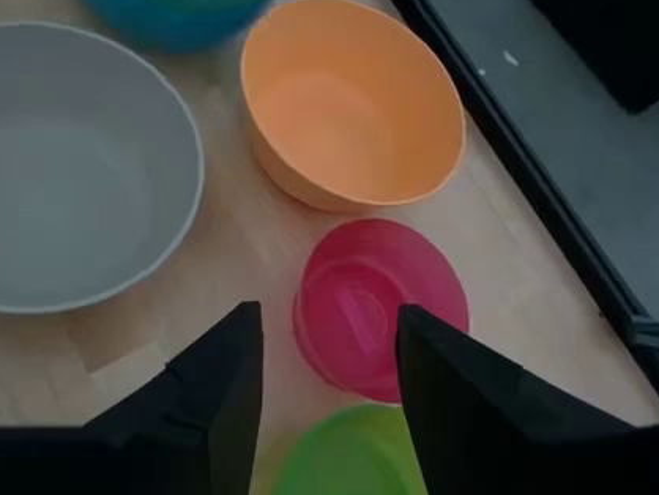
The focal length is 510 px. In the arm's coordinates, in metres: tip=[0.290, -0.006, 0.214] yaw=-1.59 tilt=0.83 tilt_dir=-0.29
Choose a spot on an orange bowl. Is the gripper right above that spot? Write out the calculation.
Orange bowl: pixel (353, 101)
Spot straight below the gripper: (188, 418)
Error right in the picture ≈ 0.118 m
Error up in the picture ≈ 0.253 m
Picture right, in the arm's axes = (cos(yaw), sin(yaw)) = (cos(-1.59), sin(-1.59)) = (-0.019, -1.000)
Picture up, in the arm's axes = (-sin(yaw), cos(yaw)) = (1.000, -0.019)
Move = error right × picture right + error up × picture up = 0.118 × (-0.019, -1.000) + 0.253 × (1.000, -0.019) = (0.251, -0.123) m
Target = tip + move = (0.290, -0.006) + (0.251, -0.123) = (0.541, -0.129) m
Distance to move = √(0.251² + (-0.123)²) = 0.280 m
Lined up (within 0.02 m)? 0.280 ≥ 0.02, so no
